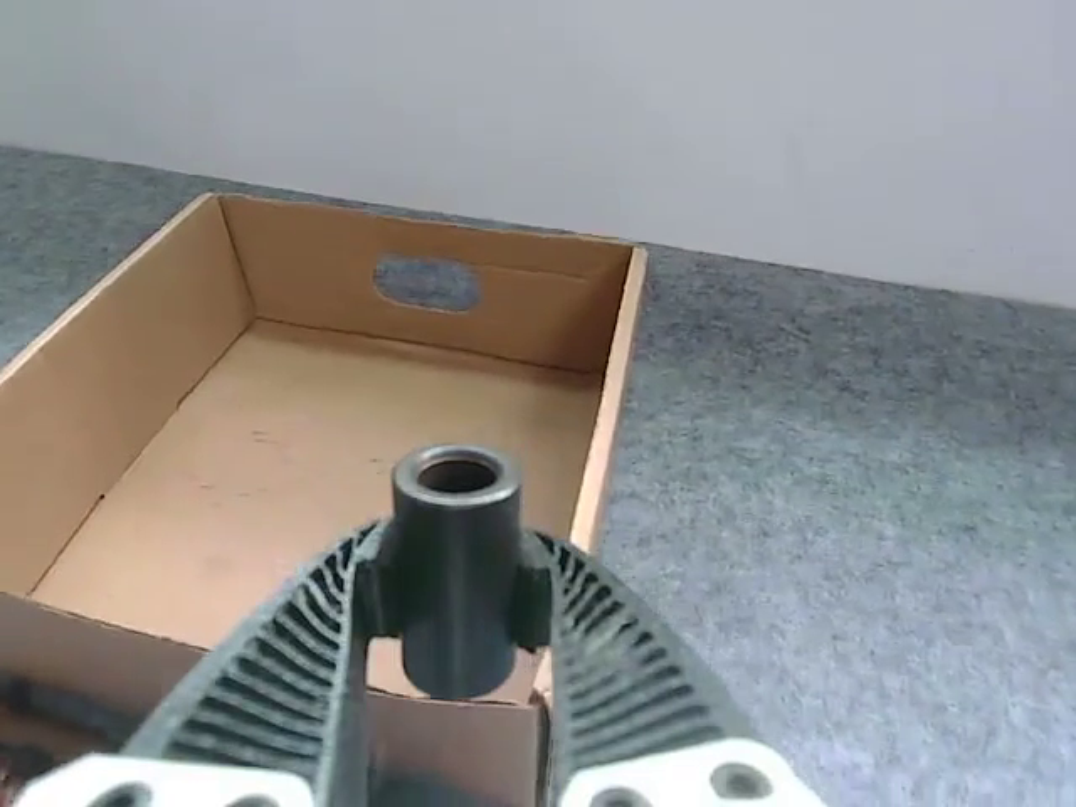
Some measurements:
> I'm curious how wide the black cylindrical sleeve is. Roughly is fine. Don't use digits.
Two centimetres.
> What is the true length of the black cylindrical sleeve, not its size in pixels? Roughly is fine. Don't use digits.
Four centimetres.
